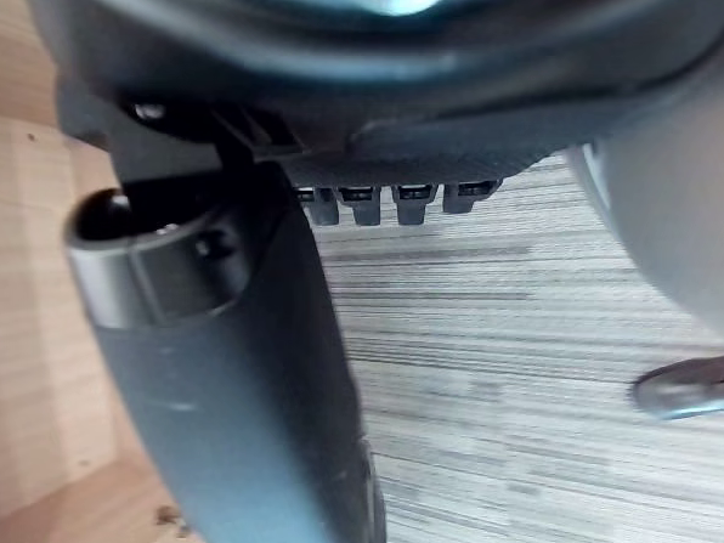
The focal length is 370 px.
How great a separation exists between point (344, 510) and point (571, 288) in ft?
1.83

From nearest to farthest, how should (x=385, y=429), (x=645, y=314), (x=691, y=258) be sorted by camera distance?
(x=691, y=258)
(x=645, y=314)
(x=385, y=429)

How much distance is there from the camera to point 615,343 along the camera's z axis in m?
0.52

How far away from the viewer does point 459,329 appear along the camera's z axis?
0.61m

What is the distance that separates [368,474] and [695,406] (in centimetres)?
60.8

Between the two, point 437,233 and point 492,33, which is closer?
point 492,33

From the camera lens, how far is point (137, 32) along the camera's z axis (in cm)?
4.0

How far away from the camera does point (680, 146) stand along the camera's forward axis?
58mm

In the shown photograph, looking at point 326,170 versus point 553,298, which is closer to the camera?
point 326,170

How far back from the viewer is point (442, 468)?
648 mm

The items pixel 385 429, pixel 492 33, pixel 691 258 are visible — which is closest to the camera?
pixel 492 33

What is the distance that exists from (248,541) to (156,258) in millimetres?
53

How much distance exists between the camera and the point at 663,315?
48.8cm

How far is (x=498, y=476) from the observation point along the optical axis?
60.6 cm

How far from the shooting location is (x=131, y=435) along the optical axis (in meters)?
0.84

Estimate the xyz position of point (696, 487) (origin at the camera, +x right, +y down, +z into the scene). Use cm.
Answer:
(46.4, 30.0, 48.8)

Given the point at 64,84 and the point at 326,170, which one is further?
the point at 326,170

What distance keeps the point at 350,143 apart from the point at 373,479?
0.240 ft

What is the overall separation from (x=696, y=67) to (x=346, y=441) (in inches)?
3.09

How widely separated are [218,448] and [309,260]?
1.28 inches

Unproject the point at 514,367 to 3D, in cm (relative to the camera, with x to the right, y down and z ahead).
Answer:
(24.3, 15.3, 57.9)

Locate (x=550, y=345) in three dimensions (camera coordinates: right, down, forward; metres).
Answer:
(0.288, 0.113, 0.553)

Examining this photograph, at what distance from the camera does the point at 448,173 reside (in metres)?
0.08
